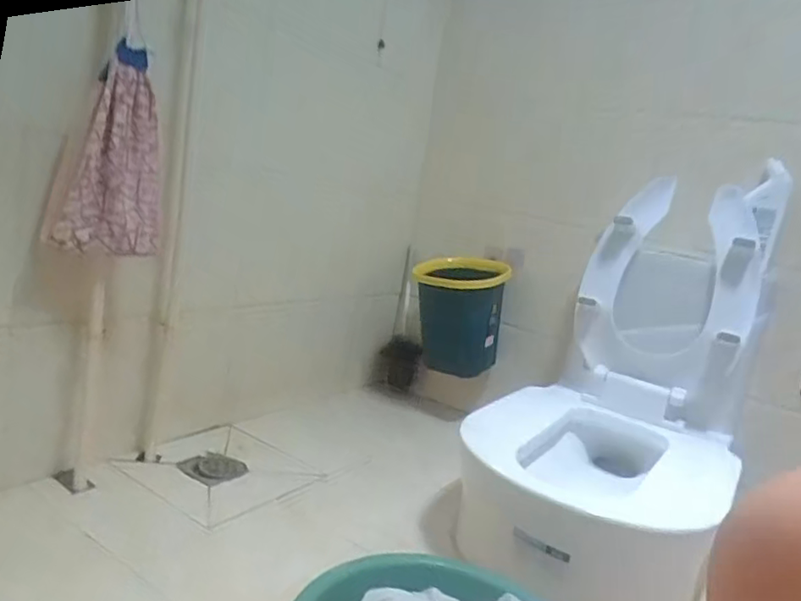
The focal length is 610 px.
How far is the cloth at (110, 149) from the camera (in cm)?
97.7
